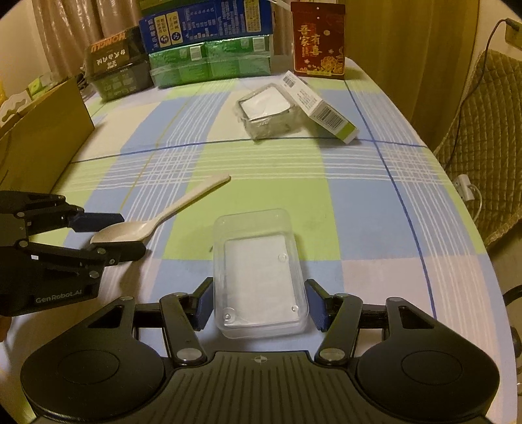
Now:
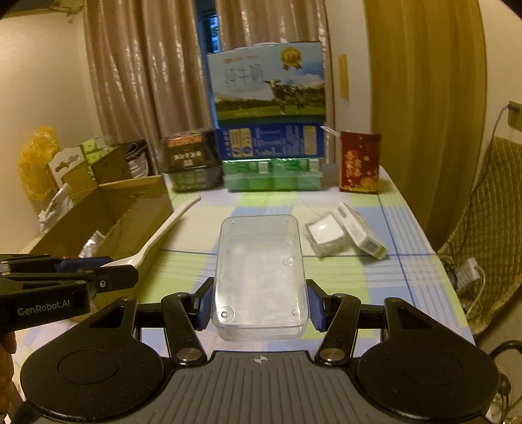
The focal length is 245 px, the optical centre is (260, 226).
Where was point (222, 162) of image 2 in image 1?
[149, 56]
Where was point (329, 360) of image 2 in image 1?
on the gripper
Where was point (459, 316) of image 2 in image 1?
[472, 235]
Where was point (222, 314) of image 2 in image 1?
moved
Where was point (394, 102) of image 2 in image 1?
out of view
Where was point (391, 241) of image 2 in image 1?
[364, 127]
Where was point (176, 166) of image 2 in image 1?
[100, 72]
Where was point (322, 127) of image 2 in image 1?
[268, 0]
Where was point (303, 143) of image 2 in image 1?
[243, 20]
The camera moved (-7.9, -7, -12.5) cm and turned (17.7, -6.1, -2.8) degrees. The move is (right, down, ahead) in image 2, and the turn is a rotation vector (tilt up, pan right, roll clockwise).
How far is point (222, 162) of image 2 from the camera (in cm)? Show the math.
In image 1: (149, 56)
Lens distortion: too large to triangulate
Estimated depth ≈ 64.6 cm
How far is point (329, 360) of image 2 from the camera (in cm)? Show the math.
In image 1: it moves with the camera, so can't triangulate
Estimated depth ≈ 5.5 cm
